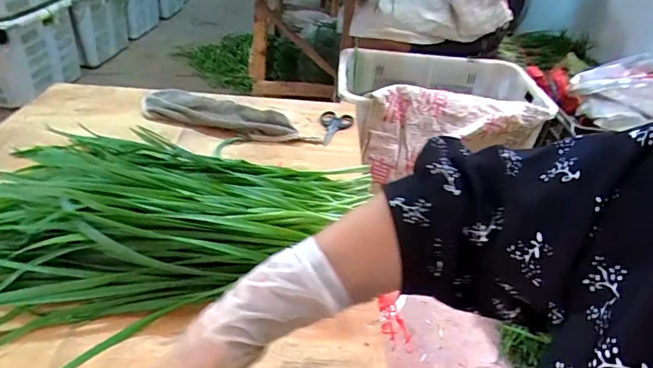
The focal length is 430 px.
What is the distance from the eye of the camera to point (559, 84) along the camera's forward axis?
178.4cm

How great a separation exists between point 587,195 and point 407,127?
3.653ft

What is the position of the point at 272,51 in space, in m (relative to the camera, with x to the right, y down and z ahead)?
(-0.291, -0.718, 2.318)

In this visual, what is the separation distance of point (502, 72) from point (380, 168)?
2.572 ft

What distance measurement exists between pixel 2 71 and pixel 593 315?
7.038 ft

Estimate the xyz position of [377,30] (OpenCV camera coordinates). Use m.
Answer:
(0.217, -0.653, 1.814)

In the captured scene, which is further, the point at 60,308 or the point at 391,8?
the point at 391,8

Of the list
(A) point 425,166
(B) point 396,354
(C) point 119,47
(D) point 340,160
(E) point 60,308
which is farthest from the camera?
(C) point 119,47

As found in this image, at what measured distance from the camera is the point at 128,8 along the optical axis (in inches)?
98.39

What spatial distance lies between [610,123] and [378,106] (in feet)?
2.87

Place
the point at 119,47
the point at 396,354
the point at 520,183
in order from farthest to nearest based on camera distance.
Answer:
the point at 119,47
the point at 396,354
the point at 520,183

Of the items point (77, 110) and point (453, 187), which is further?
point (77, 110)

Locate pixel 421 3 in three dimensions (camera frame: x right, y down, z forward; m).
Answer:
(0.416, -0.788, 1.865)

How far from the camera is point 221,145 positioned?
711 millimetres

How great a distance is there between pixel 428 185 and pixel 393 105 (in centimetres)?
101.1

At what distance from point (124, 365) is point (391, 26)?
1717 mm

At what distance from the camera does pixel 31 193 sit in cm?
49.3

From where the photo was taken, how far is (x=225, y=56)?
2358mm

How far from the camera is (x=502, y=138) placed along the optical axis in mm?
1413

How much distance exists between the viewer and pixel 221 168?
0.57 m

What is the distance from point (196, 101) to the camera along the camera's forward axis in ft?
2.57

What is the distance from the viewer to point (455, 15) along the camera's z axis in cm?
191.0

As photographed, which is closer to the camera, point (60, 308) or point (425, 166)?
point (425, 166)
